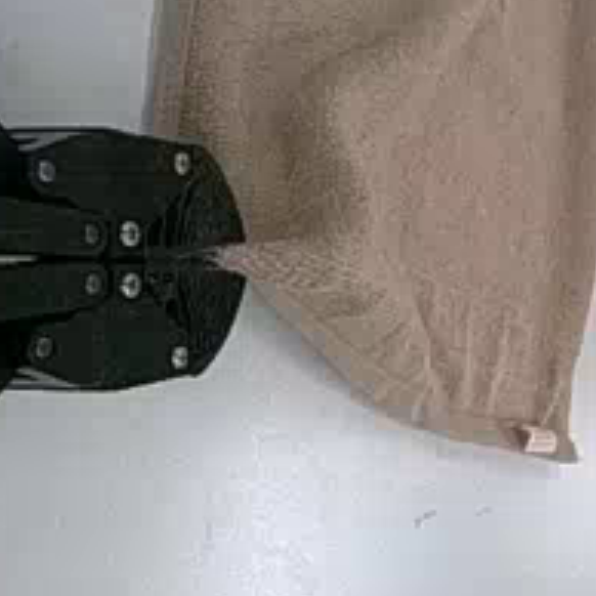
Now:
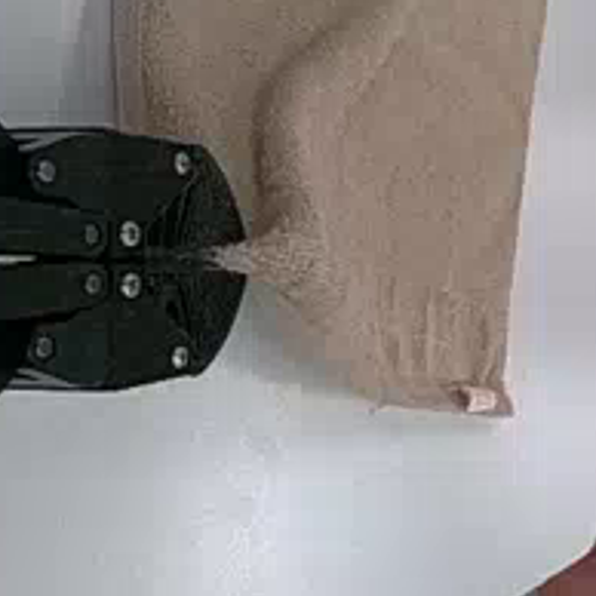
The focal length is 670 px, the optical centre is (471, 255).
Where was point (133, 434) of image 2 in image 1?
[162, 567]
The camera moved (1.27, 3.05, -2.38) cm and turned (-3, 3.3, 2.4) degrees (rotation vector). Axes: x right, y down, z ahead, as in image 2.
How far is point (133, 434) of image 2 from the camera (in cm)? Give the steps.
Same point in image 1: (162, 567)
Lens distortion: small
Corrected for the turn = (162, 567) rotated by (3, -3.3, -2.4) degrees = (135, 547)
Disparity in y = 547 - 434 = 113 px
Pixels from centre = 547 - 255 = 292 px
Depth = (focal length × move down - pixels from centre × move ahead) / disparity = (670 × 3.05 - 292 × (-2.38)) / 113 = (2043.5 - (-694.96)) / 113 = 2738.46 / 113 = 24.2 cm
